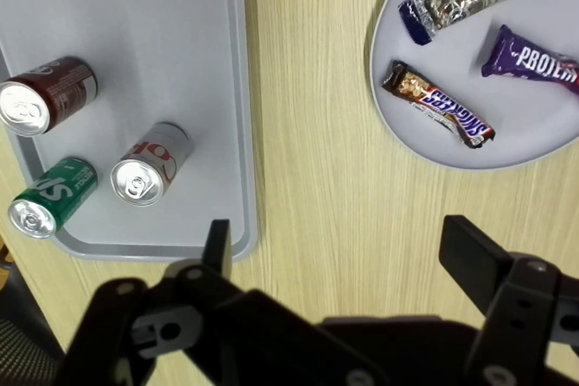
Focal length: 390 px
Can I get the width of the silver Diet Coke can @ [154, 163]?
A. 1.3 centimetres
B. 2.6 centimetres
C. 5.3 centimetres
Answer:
C. 5.3 centimetres
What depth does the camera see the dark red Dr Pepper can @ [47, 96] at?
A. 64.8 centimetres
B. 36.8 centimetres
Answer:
B. 36.8 centimetres
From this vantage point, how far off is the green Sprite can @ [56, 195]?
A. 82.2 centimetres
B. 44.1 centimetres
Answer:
B. 44.1 centimetres
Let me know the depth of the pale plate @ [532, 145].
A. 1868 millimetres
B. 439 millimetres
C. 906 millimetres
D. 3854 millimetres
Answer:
B. 439 millimetres
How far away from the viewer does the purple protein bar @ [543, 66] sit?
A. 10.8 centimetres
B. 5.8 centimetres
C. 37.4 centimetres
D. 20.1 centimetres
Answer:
C. 37.4 centimetres
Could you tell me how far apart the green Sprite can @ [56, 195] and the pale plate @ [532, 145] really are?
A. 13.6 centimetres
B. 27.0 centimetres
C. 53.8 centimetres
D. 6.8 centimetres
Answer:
C. 53.8 centimetres
